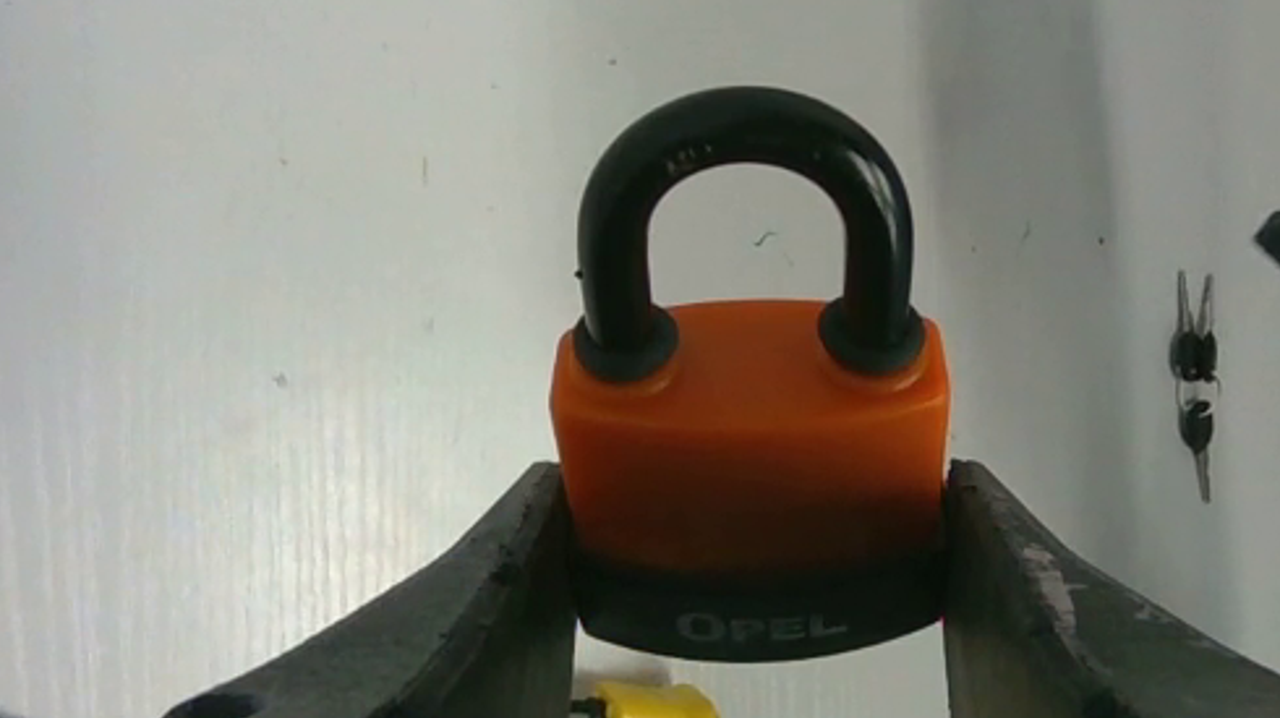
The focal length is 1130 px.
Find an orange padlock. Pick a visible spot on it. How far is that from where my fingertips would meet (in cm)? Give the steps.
Where the fingertips would meet: pixel (766, 484), depth ≈ 14.9 cm
Orange padlock: pixel (751, 411), depth ≈ 12.0 cm
Ahead = object depth − fingertip depth = 12.0 − 14.9 = -2.9 cm
Right of the fingertips ≈ -0.1 cm
Down from the fingertips ≈ -1.1 cm
Total distance = √(ahead² + right² + down²) = √((-2.9)² + (-0.1)² + (-1.1)²) = 3.1 cm
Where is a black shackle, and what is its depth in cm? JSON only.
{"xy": [735, 124], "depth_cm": 10.5}
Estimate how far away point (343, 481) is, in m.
0.31
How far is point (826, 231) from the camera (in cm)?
41.4
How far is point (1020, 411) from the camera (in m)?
0.48
